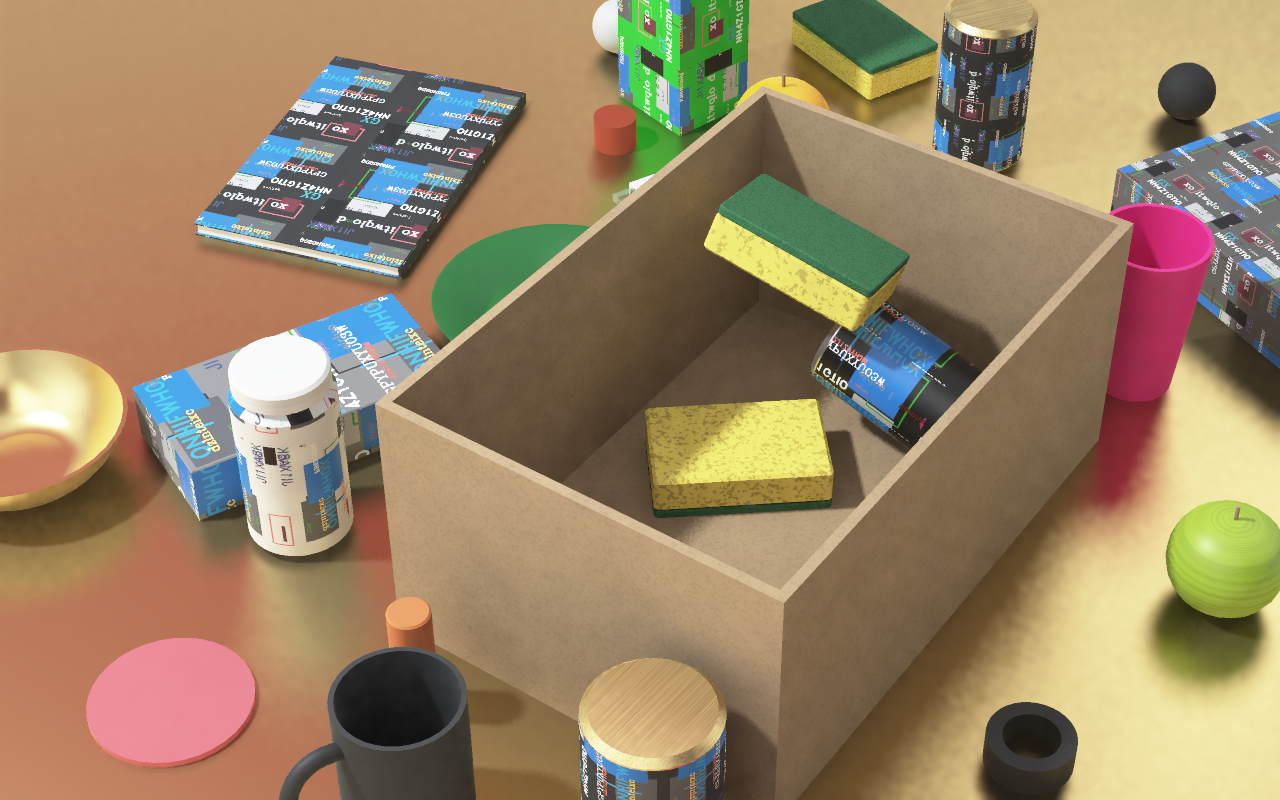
| depth of point column 1237, row 279 | 1.5 m. |
| the sponge @ column 738, row 458 depth estimate | 1.4 m. |
| depth of the book @ column 363, row 167 | 1.7 m. |
| estimated depth of point column 98, row 56 | 1.8 m. |
| nearer to lens (point column 404, row 384 / point column 569, row 134) | Point column 404, row 384. |
| d(the book @ column 363, row 167, the sponge @ column 738, row 458) | 0.4 m. |
